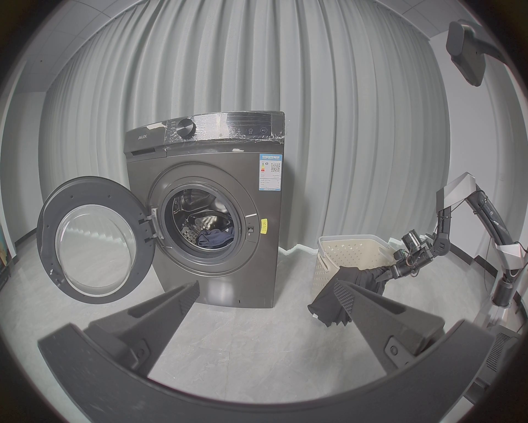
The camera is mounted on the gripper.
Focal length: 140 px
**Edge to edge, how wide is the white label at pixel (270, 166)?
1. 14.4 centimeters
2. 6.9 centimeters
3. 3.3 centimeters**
2

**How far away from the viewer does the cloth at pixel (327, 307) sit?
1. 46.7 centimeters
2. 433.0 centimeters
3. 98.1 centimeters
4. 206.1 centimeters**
1

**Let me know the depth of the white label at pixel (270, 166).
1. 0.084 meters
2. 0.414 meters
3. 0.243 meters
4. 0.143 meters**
2

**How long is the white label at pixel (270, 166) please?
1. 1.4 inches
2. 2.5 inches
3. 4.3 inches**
3

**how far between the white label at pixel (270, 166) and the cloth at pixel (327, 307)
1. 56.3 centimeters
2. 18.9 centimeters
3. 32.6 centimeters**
1

